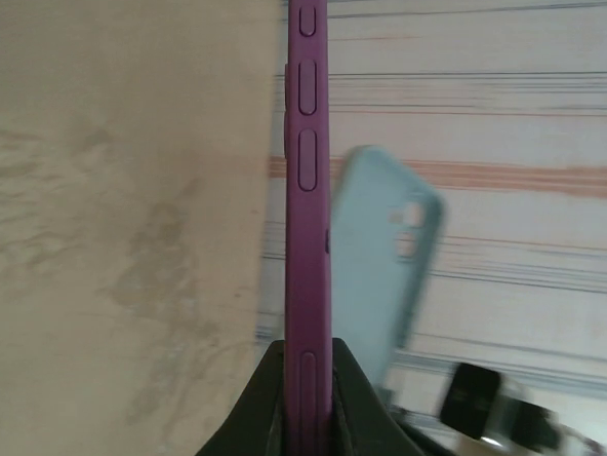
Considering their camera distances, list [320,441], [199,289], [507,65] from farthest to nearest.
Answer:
1. [507,65]
2. [199,289]
3. [320,441]

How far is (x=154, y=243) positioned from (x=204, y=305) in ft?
0.308

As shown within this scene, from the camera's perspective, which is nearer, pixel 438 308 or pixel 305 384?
pixel 305 384

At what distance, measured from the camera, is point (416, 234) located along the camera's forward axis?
21.6 cm

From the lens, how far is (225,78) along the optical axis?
334 mm

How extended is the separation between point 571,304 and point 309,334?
1.593 feet

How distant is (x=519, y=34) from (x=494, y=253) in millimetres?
251

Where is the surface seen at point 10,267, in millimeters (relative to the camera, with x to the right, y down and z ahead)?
(-123, 17, 165)

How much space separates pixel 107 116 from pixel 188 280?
14.0 centimetres

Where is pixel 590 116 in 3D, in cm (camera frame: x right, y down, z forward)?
(31.5, -12.2, 43.5)

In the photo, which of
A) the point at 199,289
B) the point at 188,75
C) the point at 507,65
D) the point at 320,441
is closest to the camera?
the point at 320,441

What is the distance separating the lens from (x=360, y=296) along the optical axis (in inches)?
7.86

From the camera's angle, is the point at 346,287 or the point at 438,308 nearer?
the point at 346,287

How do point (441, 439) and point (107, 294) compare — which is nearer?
point (107, 294)

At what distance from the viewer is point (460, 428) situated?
0.231 m

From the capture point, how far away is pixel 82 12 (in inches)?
7.41

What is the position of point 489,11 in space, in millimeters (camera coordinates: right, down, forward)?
(215, -249, 454)

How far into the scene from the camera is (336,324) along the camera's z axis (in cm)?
19.3

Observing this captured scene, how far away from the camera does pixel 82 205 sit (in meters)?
0.200

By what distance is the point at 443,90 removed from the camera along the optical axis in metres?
0.470

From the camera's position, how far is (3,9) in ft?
0.500

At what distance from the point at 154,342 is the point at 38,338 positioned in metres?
0.095

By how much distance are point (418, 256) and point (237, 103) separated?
9.09 inches
